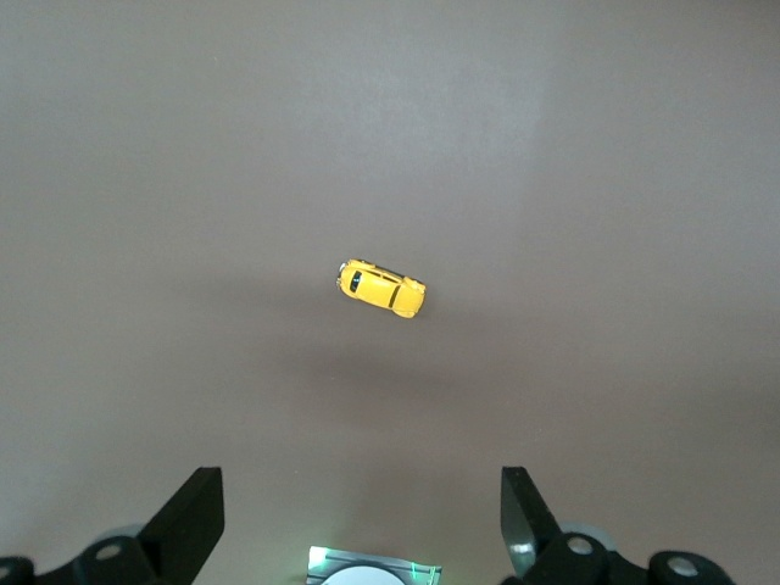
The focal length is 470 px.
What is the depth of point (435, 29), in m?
0.526
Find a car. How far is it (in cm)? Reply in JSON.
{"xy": [380, 288], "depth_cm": 56.5}
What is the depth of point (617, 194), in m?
0.568
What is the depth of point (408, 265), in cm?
59.1
